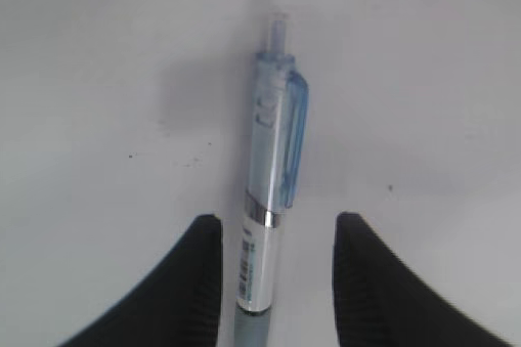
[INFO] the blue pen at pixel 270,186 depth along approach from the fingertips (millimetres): 29
